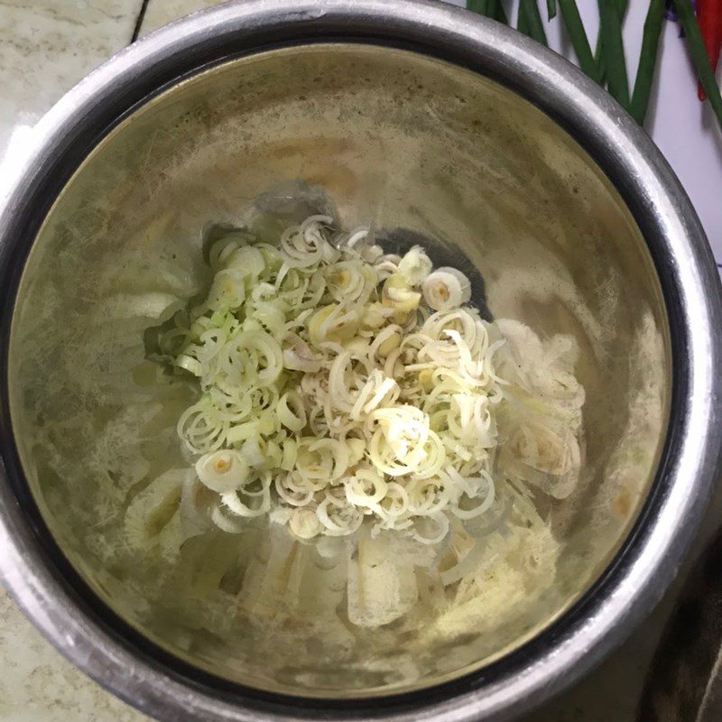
Operator: How wide does the lemongrass slice at (446,289) measure?
Robot: 1.2 cm
Operator: Guess how far the lemongrass slice at (446,289) is from the lens.
Robot: 30.3 cm
